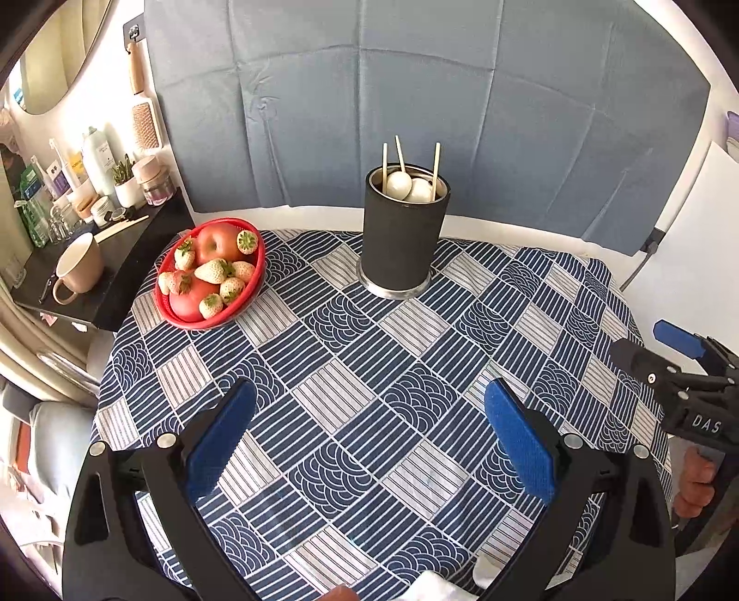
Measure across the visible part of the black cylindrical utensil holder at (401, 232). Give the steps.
Physical size ≈ 9.7 cm
Edges: (363, 229), (437, 241)
Size in pixels = √((437 − 363)² + (241 − 229)²) = 75 px
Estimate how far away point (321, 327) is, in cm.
38.3
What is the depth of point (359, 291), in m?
0.424
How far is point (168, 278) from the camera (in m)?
0.295
